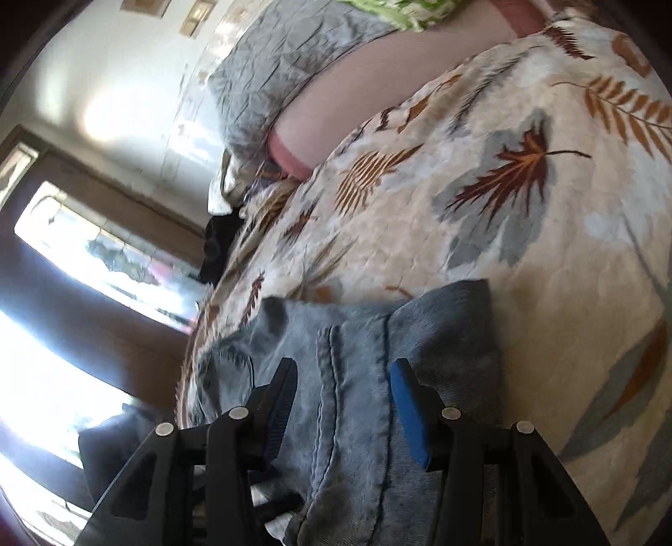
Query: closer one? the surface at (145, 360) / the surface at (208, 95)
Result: The surface at (208, 95)
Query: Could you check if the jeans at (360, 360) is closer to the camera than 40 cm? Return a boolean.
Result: True
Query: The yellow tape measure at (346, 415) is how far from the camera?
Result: Not in frame
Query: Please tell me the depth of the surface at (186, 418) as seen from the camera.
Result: Approximately 56.2 cm
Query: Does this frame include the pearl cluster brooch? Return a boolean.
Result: False
